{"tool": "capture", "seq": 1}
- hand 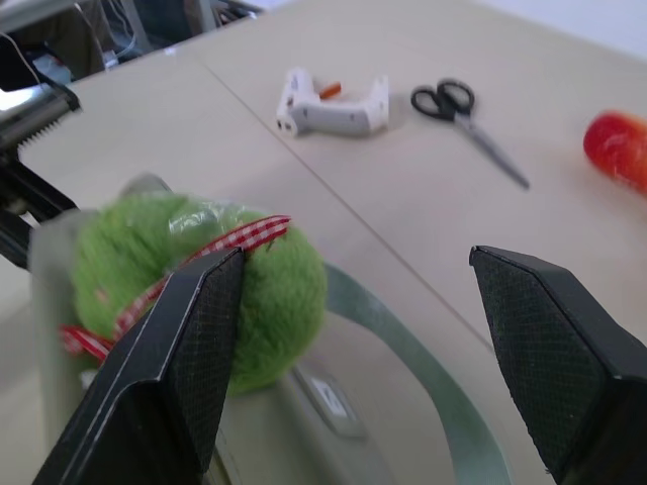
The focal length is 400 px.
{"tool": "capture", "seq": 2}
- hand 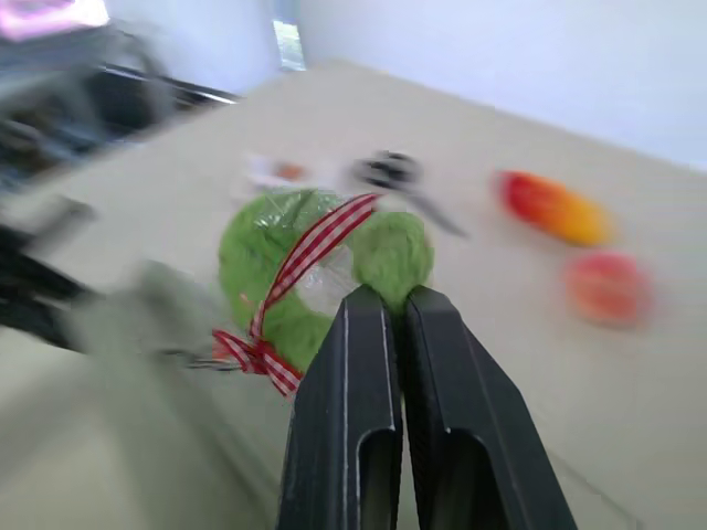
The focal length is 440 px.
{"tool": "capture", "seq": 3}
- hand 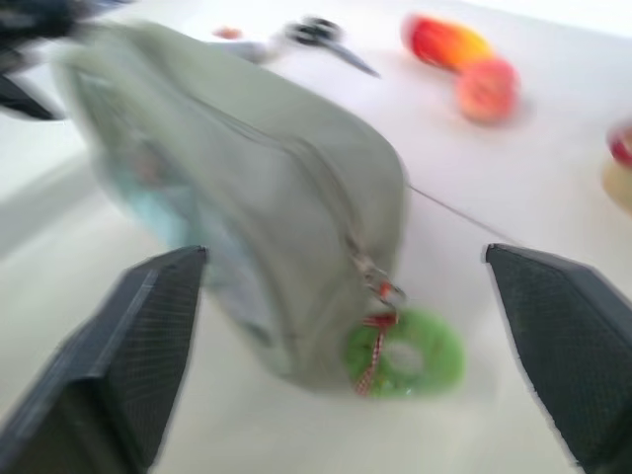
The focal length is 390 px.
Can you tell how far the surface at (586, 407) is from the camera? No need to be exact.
about 7 cm
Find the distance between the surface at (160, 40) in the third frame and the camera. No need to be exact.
about 25 cm
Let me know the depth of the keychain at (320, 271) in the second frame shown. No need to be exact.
about 13 cm
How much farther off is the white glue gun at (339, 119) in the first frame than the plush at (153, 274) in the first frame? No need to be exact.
about 31 cm
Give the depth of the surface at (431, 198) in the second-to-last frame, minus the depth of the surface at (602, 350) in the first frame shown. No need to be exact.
45 cm
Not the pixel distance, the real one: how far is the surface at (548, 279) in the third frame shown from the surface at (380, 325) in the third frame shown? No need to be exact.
about 18 cm
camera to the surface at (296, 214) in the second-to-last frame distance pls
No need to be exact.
about 15 cm
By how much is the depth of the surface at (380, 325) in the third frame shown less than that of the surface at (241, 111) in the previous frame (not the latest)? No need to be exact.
52 cm
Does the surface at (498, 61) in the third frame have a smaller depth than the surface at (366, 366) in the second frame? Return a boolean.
false
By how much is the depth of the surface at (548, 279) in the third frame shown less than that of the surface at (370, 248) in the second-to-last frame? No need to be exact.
2 cm
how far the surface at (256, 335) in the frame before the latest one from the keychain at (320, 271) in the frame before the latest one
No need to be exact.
about 3 cm
